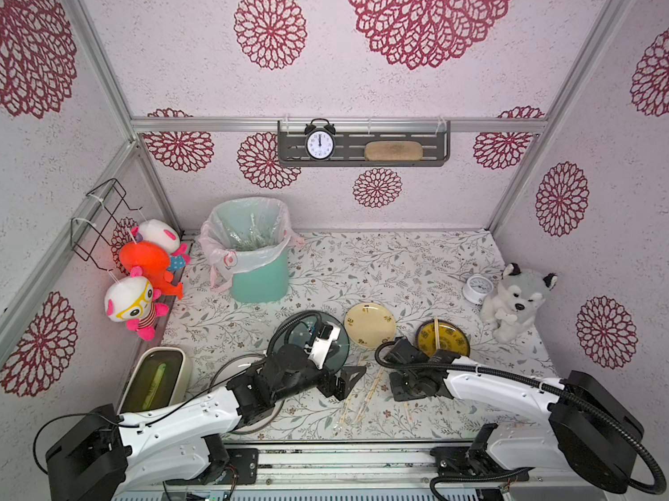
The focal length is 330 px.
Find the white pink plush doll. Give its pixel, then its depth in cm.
(180, 257), 106.4 cm
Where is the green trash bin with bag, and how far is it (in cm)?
(245, 246), 101.5 cm
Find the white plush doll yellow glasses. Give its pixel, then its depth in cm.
(132, 300), 80.5 cm
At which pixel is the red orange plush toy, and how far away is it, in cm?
(142, 254), 90.8 cm
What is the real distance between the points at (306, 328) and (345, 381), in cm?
13.1
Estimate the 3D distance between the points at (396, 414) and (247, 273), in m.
0.518
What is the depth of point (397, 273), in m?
1.120
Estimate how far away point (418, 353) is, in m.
0.694
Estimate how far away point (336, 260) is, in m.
1.160
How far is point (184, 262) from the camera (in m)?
1.081
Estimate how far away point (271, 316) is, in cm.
101.5
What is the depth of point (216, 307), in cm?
103.7
